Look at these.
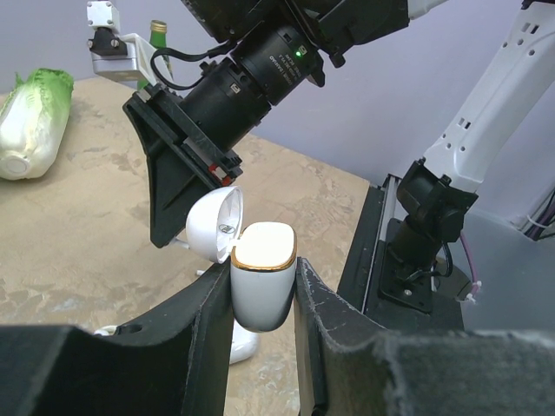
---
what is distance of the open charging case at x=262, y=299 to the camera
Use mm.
110 mm
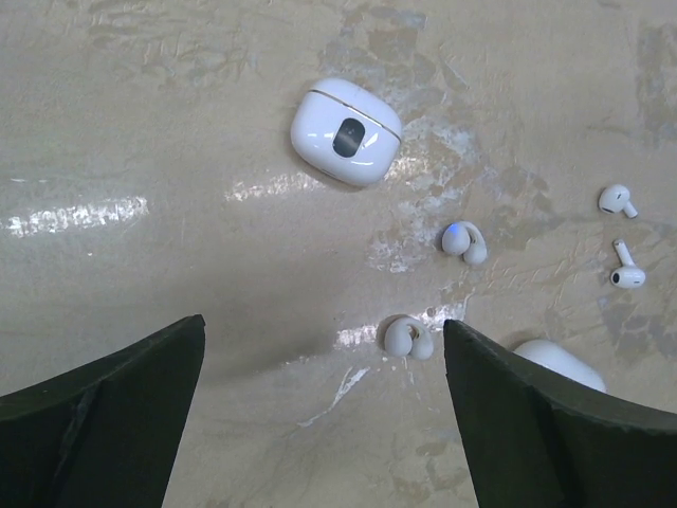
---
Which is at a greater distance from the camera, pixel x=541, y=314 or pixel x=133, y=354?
pixel x=541, y=314
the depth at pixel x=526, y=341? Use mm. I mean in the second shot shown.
253 mm
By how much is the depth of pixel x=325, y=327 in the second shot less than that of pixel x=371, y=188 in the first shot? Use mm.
471 mm
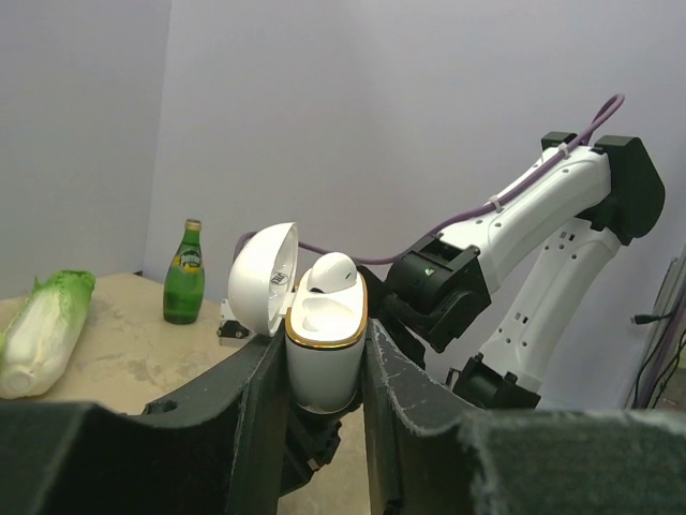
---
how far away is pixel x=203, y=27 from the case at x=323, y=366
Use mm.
938 mm
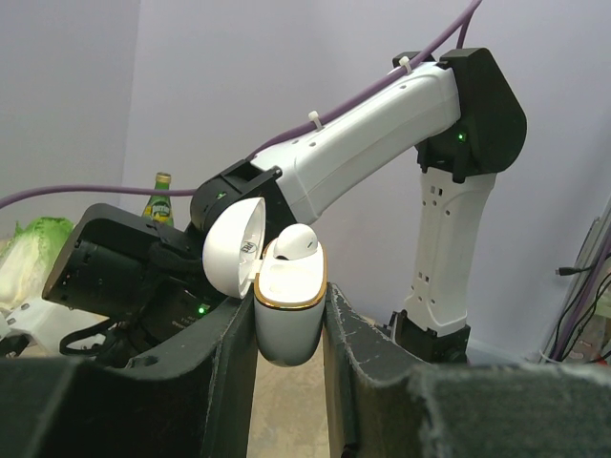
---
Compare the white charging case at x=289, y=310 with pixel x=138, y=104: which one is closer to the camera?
the white charging case at x=289, y=310
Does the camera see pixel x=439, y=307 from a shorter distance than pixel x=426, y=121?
no
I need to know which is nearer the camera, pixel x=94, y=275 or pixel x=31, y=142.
pixel x=94, y=275
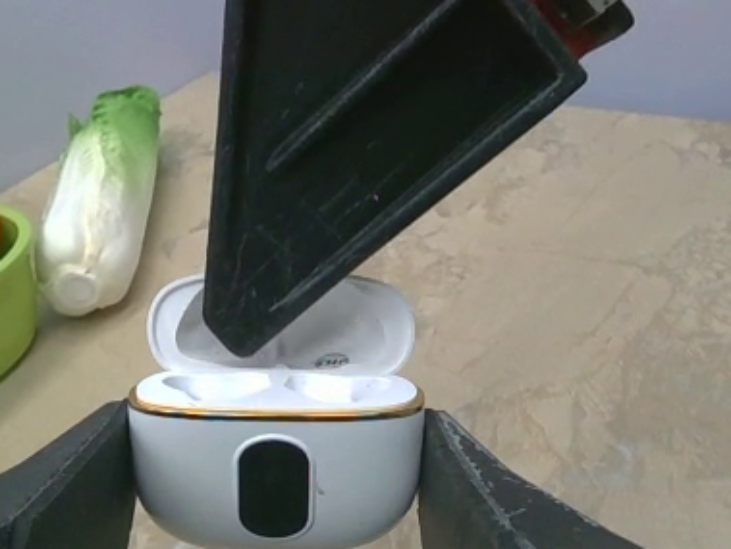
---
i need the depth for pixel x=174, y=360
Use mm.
146 mm
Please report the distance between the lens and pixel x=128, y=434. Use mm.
130 mm
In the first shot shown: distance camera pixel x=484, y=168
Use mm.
392 mm
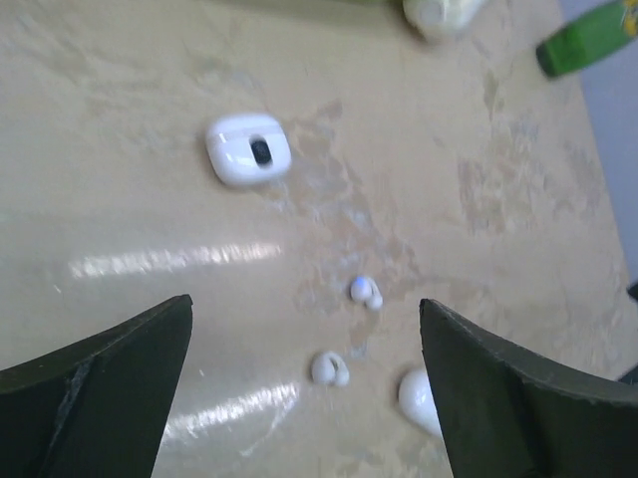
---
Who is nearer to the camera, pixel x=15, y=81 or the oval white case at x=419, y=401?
pixel x=15, y=81
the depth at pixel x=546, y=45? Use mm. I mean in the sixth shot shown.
544 mm
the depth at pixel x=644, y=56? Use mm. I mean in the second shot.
270 mm
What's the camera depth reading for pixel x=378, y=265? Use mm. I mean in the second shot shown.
227 mm
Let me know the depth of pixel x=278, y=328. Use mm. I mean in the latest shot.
252 mm
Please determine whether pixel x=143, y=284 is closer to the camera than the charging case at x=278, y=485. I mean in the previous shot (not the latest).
no
